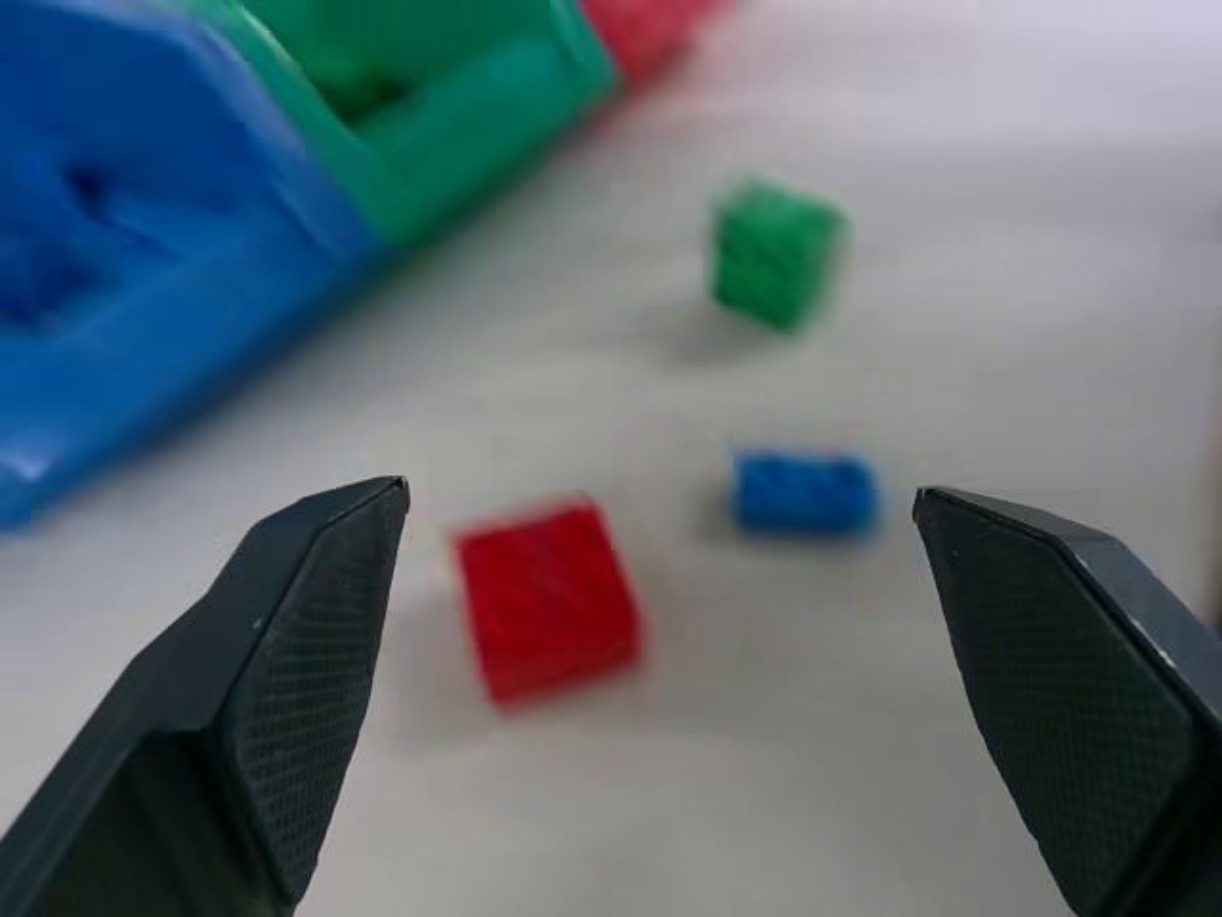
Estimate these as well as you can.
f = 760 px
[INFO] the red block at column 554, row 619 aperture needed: 31 mm
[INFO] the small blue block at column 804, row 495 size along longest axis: 31 mm
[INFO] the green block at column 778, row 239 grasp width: 35 mm
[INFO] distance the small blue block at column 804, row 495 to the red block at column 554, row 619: 65 mm
